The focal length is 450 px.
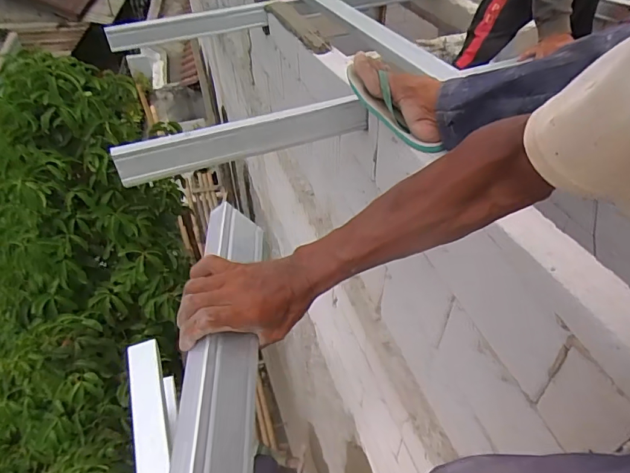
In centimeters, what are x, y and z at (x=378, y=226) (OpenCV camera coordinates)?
(6.3, -1.0, 45.6)

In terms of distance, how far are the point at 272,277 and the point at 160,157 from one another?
0.558 m

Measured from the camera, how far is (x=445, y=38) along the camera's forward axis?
2.583m

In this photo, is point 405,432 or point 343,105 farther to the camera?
point 405,432

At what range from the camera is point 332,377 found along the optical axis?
239.4cm

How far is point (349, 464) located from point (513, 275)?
1.930 m

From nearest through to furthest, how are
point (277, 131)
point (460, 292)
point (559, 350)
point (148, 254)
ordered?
point (559, 350)
point (460, 292)
point (277, 131)
point (148, 254)

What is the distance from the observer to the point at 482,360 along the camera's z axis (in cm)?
81.9

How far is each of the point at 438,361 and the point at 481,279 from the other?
326 mm

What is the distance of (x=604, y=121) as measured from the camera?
283 millimetres

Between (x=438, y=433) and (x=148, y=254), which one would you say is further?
(x=148, y=254)

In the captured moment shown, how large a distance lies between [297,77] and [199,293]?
124.6cm

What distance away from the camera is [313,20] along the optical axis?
1.704m

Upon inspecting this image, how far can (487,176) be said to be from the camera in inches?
15.31

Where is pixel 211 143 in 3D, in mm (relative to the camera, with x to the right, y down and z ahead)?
(-218, -196, 956)

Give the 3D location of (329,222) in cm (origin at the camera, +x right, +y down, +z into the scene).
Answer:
(4.9, -4.9, 155.5)

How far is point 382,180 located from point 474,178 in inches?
27.22

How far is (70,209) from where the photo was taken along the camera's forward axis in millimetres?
2633

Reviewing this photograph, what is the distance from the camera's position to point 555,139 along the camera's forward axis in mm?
318

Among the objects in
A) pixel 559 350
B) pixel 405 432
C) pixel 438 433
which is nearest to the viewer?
pixel 559 350

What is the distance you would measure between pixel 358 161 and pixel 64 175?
6.544 feet

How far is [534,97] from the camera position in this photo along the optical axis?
633 mm

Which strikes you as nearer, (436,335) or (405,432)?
(436,335)
